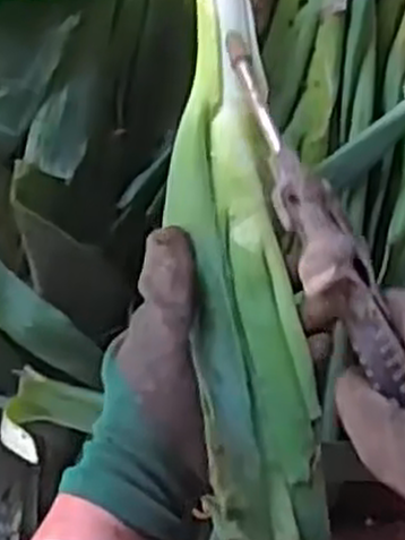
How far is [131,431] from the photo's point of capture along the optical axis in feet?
1.432

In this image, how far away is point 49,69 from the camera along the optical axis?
21.41 inches

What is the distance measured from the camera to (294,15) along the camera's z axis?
60.5 cm

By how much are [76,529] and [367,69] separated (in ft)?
1.176

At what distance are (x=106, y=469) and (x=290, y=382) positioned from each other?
0.349ft

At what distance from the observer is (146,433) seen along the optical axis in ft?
1.432

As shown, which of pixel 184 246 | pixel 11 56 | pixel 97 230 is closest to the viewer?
pixel 184 246

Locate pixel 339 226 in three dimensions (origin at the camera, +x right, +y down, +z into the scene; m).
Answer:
(0.068, -0.021, 0.440)

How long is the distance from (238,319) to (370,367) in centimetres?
9.2

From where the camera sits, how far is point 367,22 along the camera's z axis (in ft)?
1.970

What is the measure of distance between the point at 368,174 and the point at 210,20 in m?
0.168

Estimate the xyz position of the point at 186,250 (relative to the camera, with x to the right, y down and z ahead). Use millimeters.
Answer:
(-9, -10, 471)

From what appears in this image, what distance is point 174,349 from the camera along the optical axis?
1.457ft

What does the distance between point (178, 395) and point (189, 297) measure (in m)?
0.050

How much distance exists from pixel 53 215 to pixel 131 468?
0.190m

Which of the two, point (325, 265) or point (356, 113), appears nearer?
point (325, 265)

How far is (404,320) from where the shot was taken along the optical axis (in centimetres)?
41.8

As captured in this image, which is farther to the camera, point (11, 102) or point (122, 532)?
point (11, 102)

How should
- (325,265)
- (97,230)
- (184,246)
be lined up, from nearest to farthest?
(325,265)
(184,246)
(97,230)

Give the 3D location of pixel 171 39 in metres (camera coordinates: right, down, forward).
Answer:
(-0.021, -0.154, 0.584)

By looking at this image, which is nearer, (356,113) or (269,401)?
(269,401)

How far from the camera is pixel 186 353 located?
1.478 ft

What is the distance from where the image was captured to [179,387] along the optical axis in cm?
44.3
